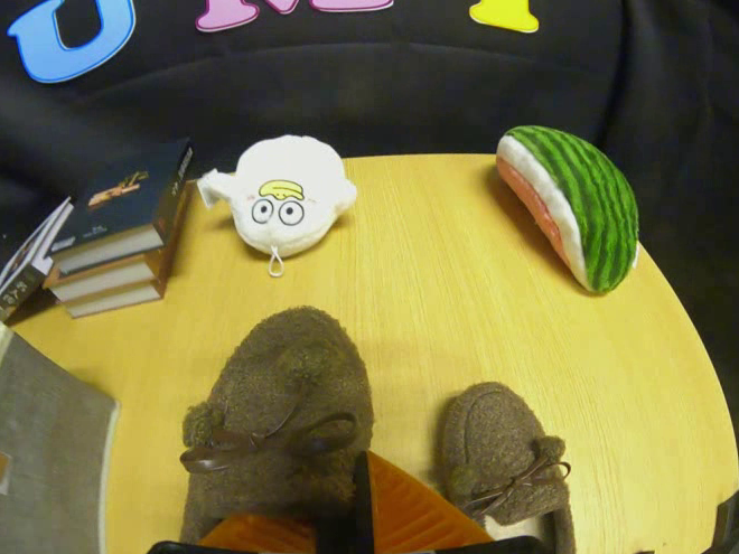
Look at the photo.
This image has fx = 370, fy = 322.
**From this vantage point, how far off is the wooden table at <429, 284> in millimetres? A rough figure will do. Number only.**
411

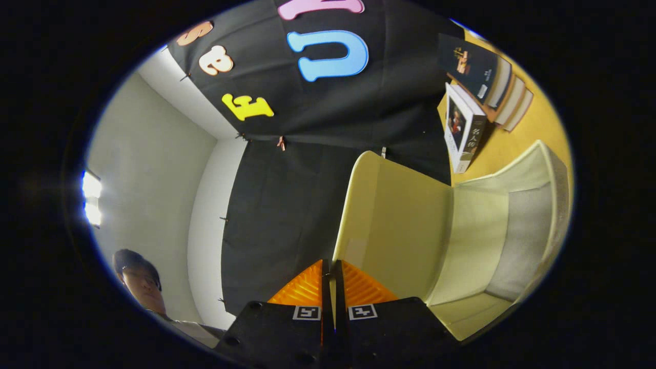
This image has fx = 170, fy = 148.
**From this vantage point, how far off is pixel <271, 222> in millimetres? A rough figure will do. Number only.**
1025

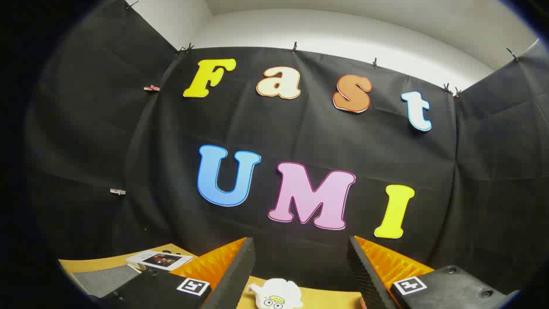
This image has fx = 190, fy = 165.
**From this vantage point, how far off is the small white shoe at <276, 296> in millimetres? A rough figure will do. Number only.**
451

